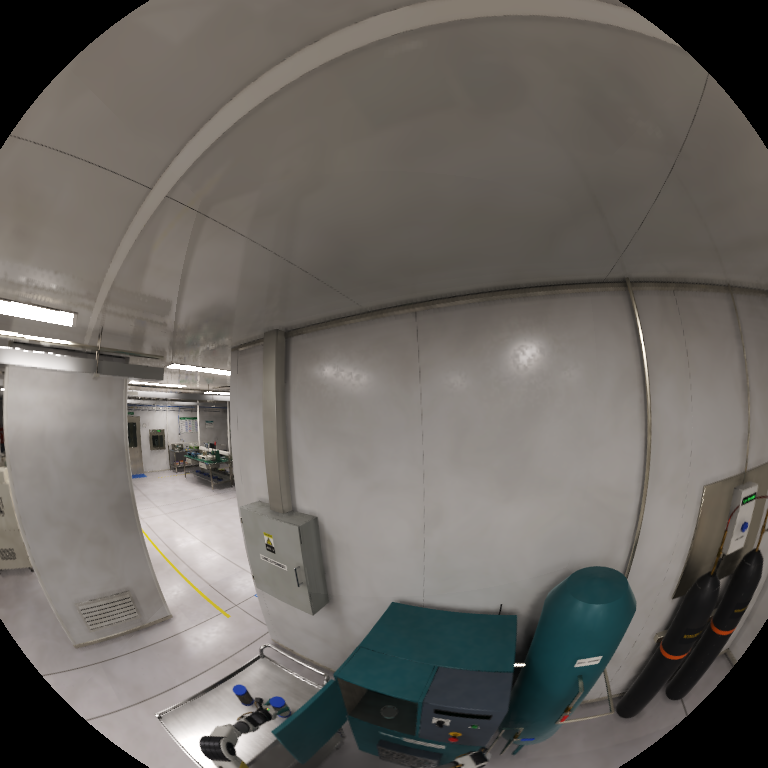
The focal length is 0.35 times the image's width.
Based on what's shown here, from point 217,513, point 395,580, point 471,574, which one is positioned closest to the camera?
point 471,574

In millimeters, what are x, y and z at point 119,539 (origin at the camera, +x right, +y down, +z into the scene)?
(-2359, 1387, 1286)

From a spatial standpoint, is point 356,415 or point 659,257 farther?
point 356,415

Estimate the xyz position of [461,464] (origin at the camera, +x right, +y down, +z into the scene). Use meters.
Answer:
(0.333, 0.345, 1.097)

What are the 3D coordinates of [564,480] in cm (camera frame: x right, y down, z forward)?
(75.0, 40.1, 90.3)

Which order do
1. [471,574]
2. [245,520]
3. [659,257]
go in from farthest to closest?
[245,520] → [471,574] → [659,257]

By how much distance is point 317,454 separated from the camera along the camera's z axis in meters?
1.409

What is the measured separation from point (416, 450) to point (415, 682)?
3.351 ft

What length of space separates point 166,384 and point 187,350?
2.923m

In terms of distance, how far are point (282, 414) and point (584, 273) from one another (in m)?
1.684

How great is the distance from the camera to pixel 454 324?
3.784 feet

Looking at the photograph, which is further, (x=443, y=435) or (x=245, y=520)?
(x=245, y=520)

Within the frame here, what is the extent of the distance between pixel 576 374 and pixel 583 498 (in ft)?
1.734

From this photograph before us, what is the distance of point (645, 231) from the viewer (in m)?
0.470

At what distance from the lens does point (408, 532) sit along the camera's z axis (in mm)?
1166

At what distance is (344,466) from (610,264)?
60.07 inches

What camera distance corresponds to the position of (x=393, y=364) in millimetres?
1261

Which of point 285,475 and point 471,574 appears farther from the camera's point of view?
point 285,475

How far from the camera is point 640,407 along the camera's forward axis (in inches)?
30.56

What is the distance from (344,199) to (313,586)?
5.876 ft

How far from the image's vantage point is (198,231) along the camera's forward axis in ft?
1.790

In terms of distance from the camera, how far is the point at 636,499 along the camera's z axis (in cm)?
73.6

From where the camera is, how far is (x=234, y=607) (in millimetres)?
1941
